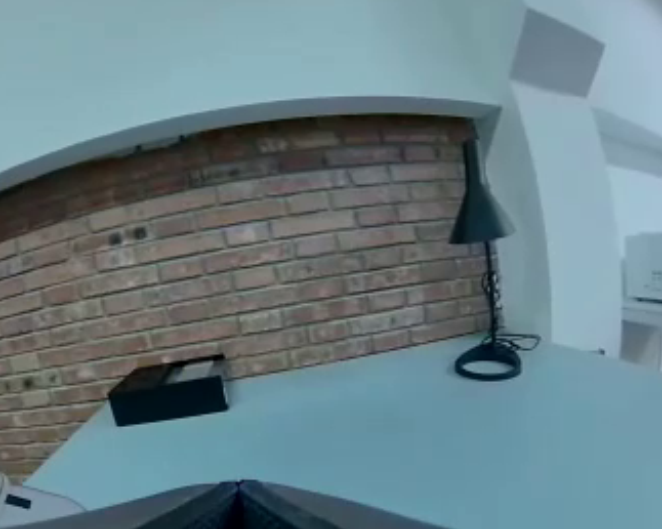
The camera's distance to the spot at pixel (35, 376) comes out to 58.5 cm.
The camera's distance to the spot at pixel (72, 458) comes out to 35.5 cm.
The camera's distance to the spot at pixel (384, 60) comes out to 80.8 cm.
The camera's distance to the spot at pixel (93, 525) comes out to 4.1 cm.
